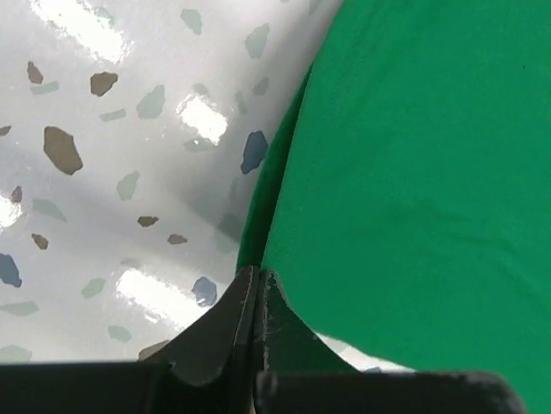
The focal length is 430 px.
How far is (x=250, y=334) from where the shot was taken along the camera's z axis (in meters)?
0.090

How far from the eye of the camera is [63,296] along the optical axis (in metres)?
0.193

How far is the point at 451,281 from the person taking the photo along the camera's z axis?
0.249 metres

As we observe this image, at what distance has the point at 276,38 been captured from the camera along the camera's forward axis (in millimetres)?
204

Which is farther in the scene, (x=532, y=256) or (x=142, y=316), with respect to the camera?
(x=532, y=256)

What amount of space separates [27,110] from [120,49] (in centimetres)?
4.5

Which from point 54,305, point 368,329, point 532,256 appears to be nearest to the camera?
point 54,305

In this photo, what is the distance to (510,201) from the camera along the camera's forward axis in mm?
250

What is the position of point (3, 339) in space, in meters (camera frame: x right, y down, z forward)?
(-0.118, 0.057, 0.188)

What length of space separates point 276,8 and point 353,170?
0.086 metres

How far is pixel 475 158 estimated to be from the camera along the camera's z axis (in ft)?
0.780

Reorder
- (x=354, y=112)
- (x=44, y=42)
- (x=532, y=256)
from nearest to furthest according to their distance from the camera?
(x=44, y=42)
(x=354, y=112)
(x=532, y=256)

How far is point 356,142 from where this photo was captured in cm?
21.7

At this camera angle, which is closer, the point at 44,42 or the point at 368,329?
the point at 44,42

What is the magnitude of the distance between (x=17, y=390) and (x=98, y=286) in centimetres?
17.7

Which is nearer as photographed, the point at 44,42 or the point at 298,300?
the point at 44,42

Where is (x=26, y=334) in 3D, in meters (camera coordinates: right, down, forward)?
(-0.110, 0.056, 0.191)

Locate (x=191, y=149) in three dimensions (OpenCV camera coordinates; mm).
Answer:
(-39, -27, 200)

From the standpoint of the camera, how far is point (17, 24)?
16.8cm

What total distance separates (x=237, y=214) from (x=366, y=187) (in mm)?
67

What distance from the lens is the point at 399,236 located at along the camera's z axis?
23.4 cm

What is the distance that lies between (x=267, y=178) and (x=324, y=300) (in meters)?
0.071

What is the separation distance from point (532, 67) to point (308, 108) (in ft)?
0.433
